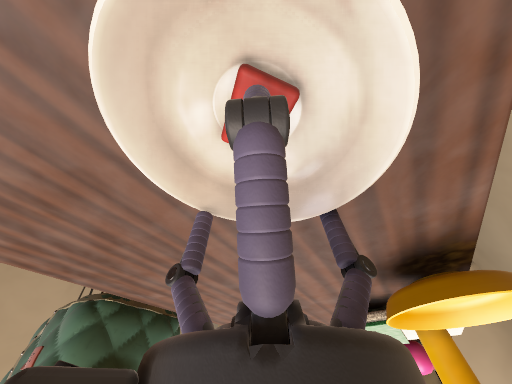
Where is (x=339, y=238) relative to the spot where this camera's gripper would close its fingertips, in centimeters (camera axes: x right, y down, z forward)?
(5.1, 3.6, -1.1)

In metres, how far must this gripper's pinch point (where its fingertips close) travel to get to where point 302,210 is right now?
0.04

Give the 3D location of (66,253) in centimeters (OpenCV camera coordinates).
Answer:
(-30.0, 9.7, 28.9)

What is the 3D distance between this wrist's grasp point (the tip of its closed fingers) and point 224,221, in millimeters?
122

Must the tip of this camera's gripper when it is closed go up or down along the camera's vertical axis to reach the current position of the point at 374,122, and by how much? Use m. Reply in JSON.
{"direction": "up", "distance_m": 0.031}

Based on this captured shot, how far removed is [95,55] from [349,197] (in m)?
0.14

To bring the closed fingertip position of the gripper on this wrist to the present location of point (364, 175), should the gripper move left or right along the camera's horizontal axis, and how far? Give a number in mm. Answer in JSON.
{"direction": "right", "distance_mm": 59}

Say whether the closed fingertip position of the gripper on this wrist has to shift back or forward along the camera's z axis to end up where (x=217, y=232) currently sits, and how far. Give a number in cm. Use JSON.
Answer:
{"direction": "forward", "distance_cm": 12.1}

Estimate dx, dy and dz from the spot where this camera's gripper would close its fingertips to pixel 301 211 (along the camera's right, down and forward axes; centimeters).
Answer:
(3.1, 2.1, 1.3)

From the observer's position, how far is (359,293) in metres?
0.09

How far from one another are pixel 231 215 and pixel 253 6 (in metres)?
0.13

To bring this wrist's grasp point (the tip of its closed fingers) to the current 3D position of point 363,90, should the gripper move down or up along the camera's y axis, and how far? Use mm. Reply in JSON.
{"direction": "up", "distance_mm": 47}

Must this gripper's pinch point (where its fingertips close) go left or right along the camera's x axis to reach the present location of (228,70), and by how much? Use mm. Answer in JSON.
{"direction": "left", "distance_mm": 22}

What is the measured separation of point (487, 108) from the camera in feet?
0.47

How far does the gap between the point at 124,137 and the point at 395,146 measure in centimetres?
14.1

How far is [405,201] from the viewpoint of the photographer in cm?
21.4

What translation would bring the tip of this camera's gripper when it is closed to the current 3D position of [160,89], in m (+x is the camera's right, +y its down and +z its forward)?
(-0.062, -0.056, -0.024)

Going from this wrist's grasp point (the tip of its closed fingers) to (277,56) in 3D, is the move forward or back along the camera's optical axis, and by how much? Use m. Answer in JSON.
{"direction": "back", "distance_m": 0.031}

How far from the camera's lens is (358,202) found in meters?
0.21

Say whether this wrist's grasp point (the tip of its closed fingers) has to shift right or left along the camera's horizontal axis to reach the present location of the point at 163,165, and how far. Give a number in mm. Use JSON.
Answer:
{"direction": "left", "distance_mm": 71}
